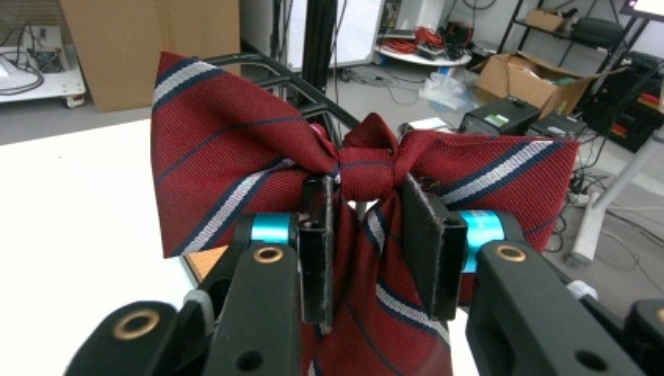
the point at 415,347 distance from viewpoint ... 0.10 m
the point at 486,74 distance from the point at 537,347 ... 2.61 m
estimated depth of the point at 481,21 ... 2.82 m
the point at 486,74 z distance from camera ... 2.31 m
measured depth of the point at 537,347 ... 0.05 m
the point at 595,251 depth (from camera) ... 1.38 m
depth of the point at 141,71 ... 1.65 m
